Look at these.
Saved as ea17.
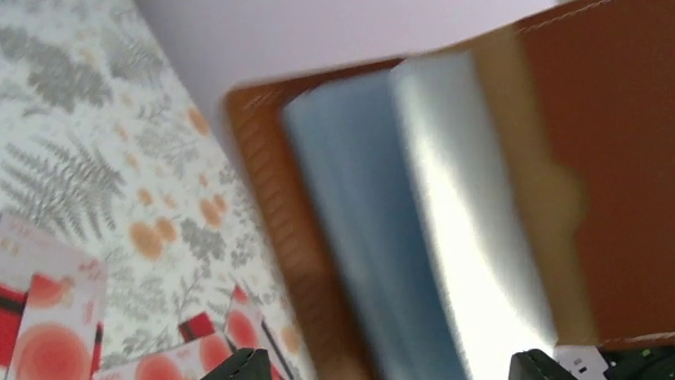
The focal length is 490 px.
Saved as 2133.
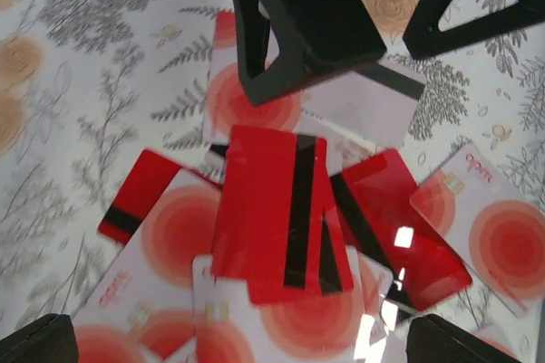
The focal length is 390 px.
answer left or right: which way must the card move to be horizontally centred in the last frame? left
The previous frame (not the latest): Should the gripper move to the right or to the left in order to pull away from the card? right
